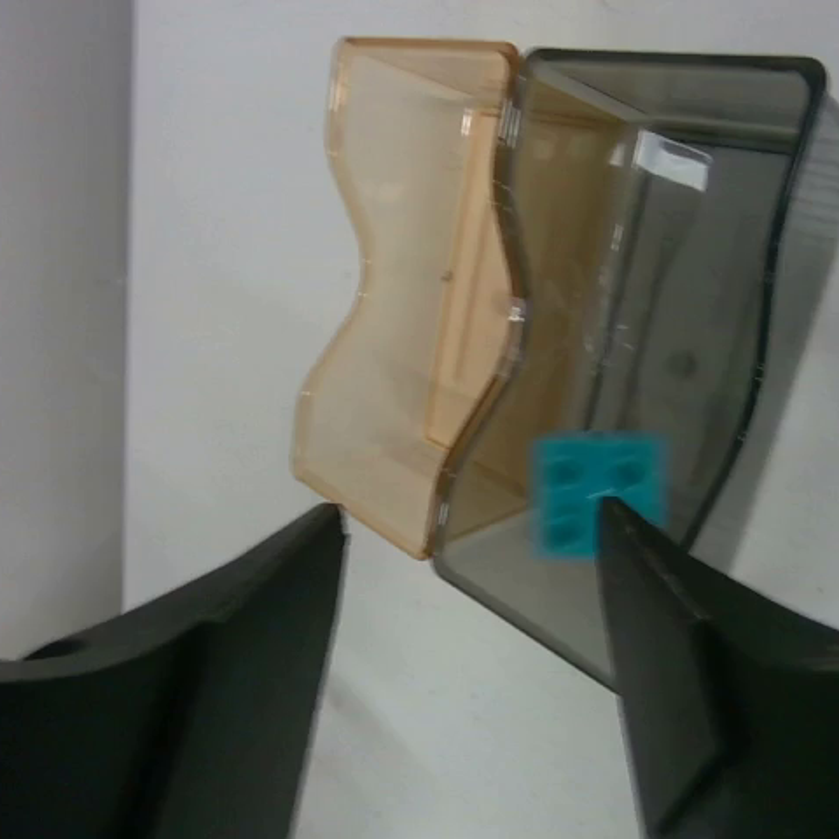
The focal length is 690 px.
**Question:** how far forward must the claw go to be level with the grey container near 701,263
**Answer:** ~100 mm

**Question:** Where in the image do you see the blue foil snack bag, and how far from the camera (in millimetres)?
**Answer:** not in view

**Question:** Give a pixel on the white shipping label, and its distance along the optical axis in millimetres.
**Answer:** not in view

